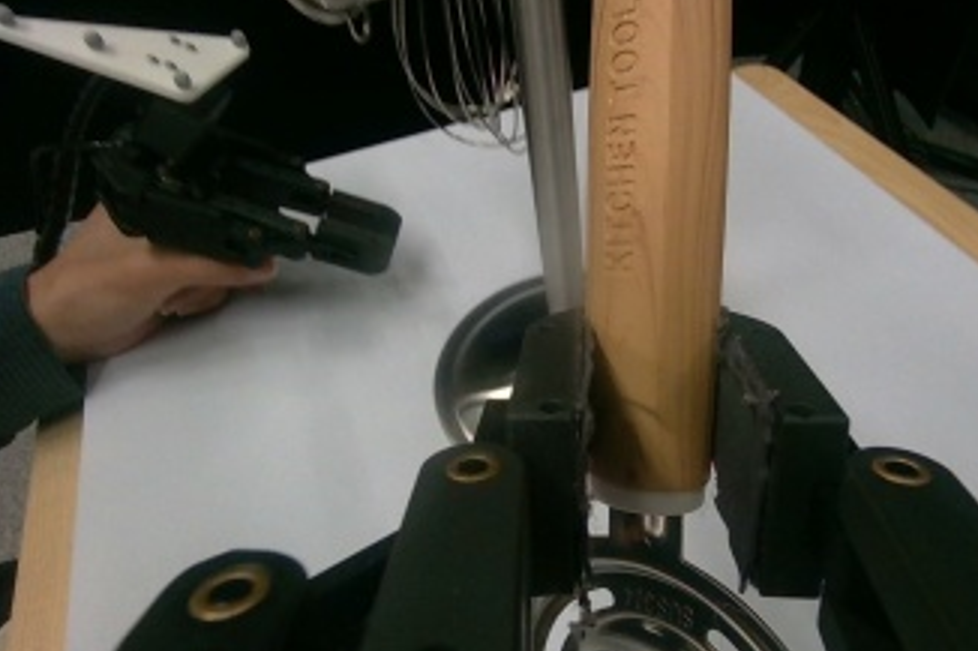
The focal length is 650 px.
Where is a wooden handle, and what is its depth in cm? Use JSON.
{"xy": [661, 16], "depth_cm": 9.1}
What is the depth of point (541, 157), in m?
0.247
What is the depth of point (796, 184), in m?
0.445
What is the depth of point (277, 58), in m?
1.136
